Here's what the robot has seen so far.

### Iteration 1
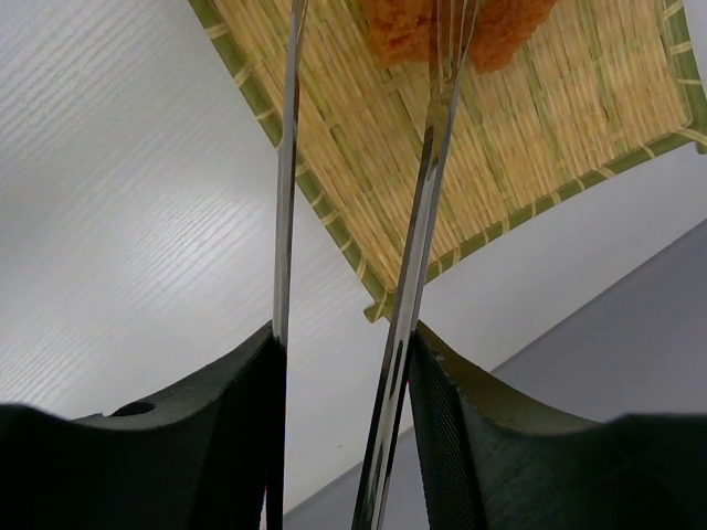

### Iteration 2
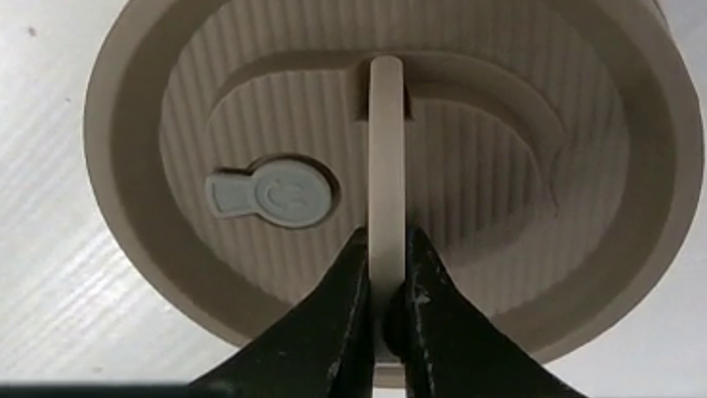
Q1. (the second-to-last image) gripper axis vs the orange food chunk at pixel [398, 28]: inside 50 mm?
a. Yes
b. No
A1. b

